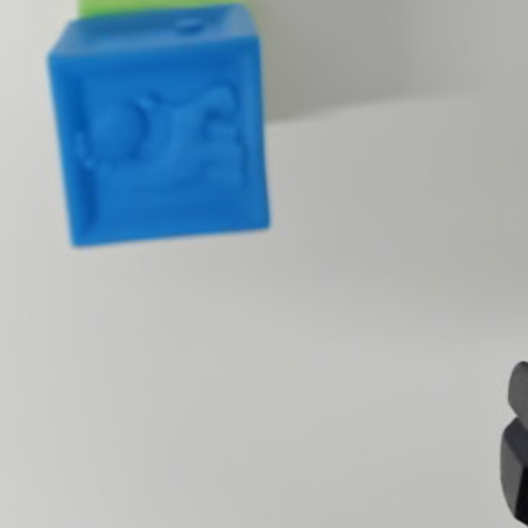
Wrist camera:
With the gripper opened to 3.2 inches, will the blue cube fit between the fingers?
[1] No
[2] Yes
Answer:
[2] Yes
At what distance from the camera does the blue cube appear?
[1] 9.2 inches
[2] 4.5 inches
Answer:
[1] 9.2 inches
